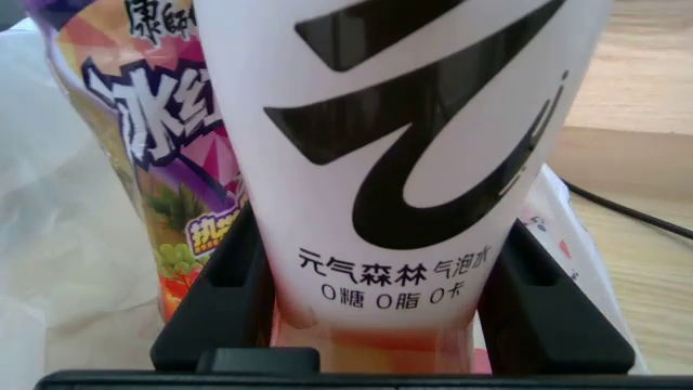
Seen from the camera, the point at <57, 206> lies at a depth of 16.2cm.
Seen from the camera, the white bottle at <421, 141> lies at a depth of 5.3cm.
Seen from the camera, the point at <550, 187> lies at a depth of 16.6cm.
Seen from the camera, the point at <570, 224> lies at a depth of 15.2cm.
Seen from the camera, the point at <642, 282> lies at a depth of 18.2cm.
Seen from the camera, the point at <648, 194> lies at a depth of 24.5cm.
